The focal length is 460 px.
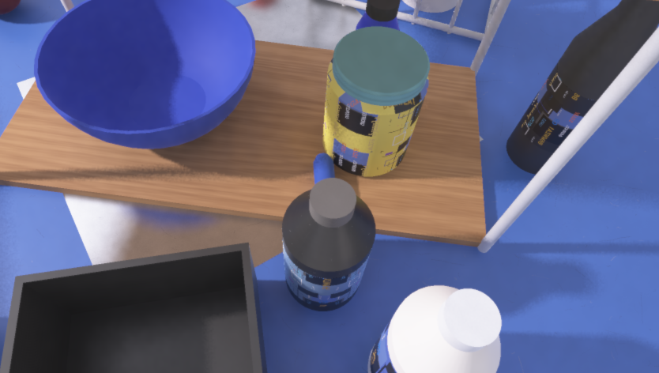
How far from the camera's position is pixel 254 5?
59.4cm

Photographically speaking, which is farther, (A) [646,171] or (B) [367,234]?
(A) [646,171]

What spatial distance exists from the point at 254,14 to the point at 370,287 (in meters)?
0.38

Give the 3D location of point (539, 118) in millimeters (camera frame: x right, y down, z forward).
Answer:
(198, -65, 431)

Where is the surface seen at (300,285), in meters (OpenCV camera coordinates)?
(-0.022, 0.077, 0.354)

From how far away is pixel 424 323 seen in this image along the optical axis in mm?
259

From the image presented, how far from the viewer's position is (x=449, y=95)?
51.9 cm

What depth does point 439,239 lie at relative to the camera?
1.411 ft

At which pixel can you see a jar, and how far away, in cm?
[373,99], 35.9 cm

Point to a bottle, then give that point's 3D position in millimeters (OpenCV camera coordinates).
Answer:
[439, 336], at (60, 81, 248)

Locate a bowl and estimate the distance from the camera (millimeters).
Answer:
[146, 68], 502 millimeters

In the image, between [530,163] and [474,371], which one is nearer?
[474,371]

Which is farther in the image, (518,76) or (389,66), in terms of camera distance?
(518,76)

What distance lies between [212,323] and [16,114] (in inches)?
12.00

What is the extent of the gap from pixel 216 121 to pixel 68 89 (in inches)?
6.05

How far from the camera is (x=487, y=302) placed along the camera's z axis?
9.46 inches

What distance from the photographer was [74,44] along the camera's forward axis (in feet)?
1.49

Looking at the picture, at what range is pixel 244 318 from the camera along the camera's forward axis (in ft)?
1.26

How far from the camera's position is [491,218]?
0.45 meters

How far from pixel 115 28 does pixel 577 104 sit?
457mm
